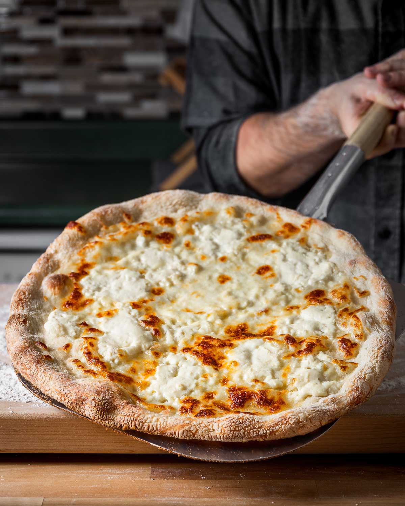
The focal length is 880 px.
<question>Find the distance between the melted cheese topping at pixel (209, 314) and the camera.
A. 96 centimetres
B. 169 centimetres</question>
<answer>A</answer>
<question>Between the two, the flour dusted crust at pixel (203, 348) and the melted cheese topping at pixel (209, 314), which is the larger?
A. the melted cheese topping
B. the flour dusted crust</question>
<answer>B</answer>
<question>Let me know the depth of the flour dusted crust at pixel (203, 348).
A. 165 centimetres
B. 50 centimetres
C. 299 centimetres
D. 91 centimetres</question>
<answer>D</answer>
